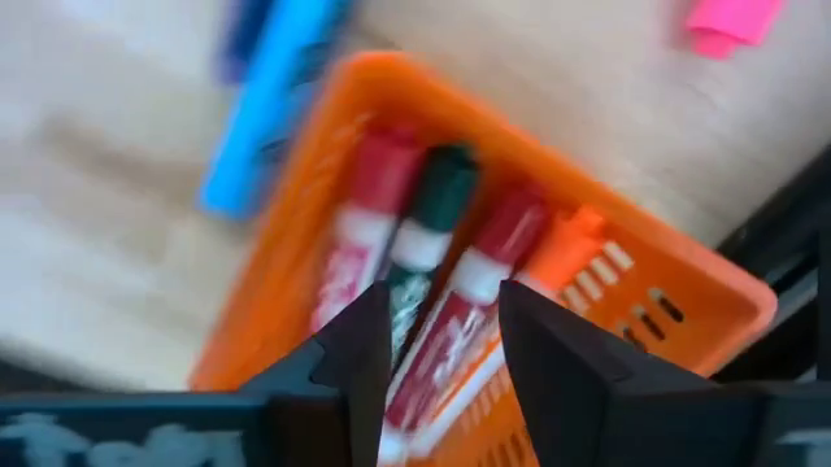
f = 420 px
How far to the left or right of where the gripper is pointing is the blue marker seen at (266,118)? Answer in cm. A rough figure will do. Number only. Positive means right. -5
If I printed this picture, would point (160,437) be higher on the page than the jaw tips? no
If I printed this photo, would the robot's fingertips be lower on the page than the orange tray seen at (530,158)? yes
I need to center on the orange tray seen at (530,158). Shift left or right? right
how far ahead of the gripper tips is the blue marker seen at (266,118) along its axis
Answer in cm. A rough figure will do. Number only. 3
